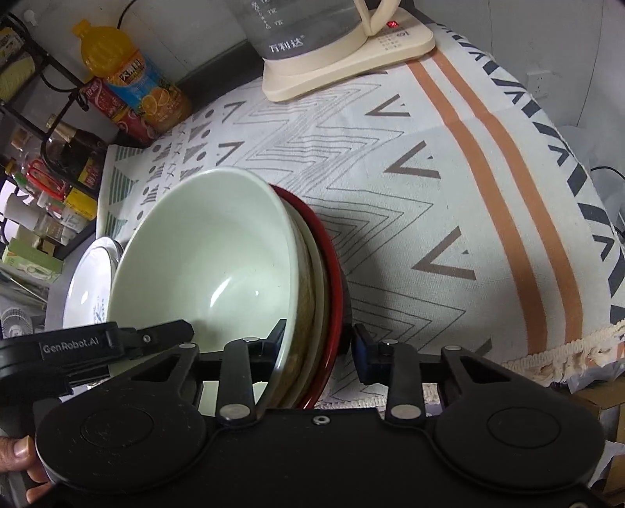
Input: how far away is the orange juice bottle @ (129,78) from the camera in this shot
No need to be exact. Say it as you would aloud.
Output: thirty-one centimetres
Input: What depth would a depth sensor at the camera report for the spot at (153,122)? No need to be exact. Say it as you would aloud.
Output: forty centimetres
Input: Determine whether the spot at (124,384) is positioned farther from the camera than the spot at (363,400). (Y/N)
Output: N
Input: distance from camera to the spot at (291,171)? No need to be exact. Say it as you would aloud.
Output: twenty-seven centimetres
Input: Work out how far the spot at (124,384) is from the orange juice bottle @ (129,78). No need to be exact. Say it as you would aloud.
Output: forty-seven centimetres
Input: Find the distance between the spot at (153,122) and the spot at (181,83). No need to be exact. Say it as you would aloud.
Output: nine centimetres
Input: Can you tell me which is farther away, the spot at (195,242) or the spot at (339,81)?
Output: the spot at (339,81)
